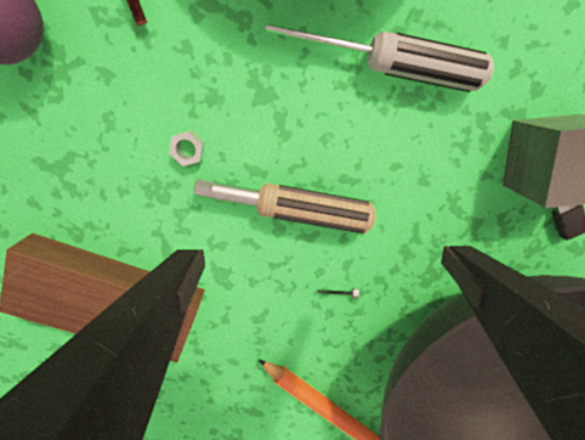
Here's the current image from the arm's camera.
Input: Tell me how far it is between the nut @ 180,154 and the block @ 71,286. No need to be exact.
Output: around 4 in
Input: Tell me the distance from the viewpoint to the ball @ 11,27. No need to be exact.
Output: around 6 in
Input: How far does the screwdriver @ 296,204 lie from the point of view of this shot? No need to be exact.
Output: around 8 in
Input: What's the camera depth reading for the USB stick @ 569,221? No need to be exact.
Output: around 8 in
